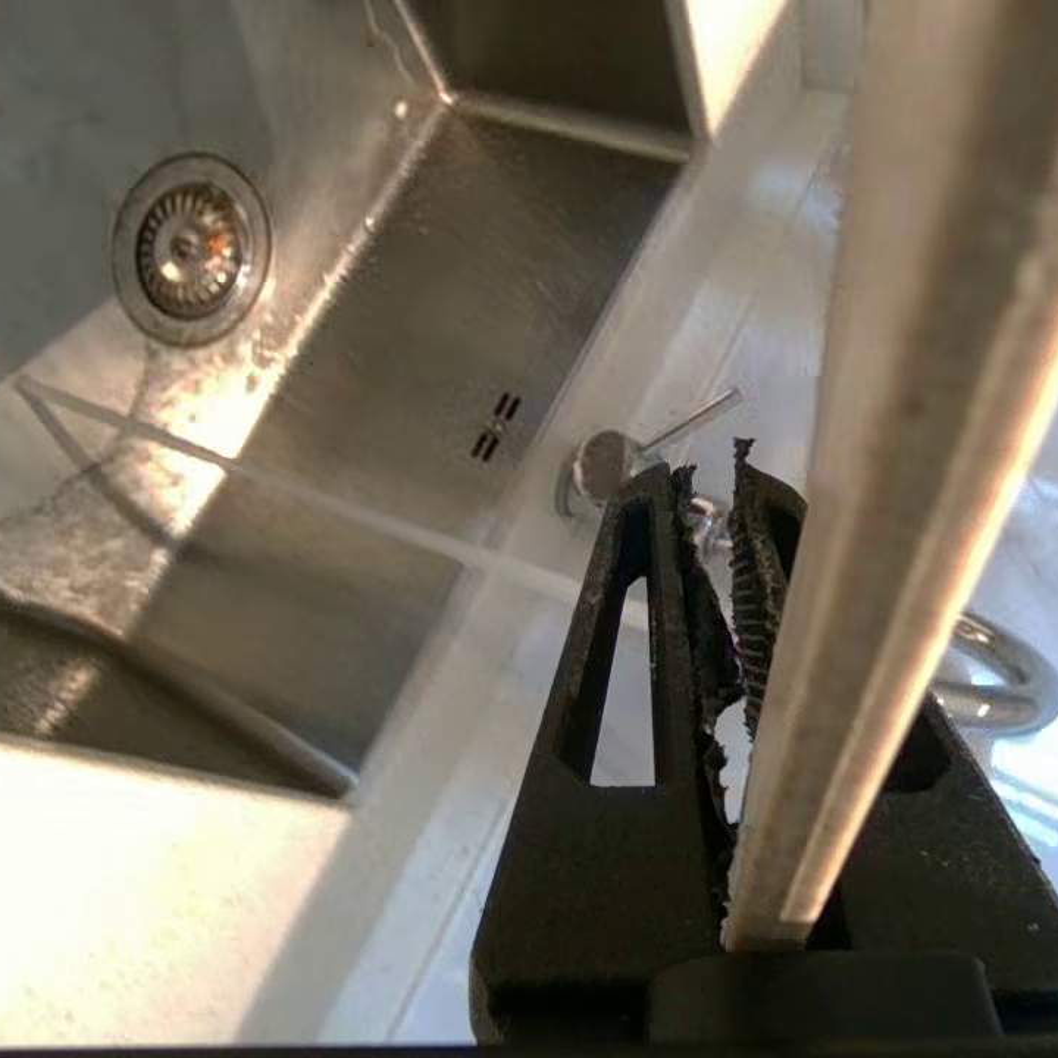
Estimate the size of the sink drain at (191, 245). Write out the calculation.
Real span ~ 11.4 cm
Opposite edges: (191, 155), (191, 344)
Apparent span = 344 - 155 = 189 px
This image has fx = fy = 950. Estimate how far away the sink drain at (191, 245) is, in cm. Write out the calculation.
Distance from the camera = focal length * real span / apparent span = 950 * 11.4 / 189 = 57.3 cm
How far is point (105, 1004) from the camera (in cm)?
40.6
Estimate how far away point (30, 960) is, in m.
0.36
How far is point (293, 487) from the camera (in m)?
0.63
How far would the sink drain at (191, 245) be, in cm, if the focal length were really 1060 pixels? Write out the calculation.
Distance from the camera = focal length * real span / apparent span = 1060 * 11.4 / 189 = 63.9 cm
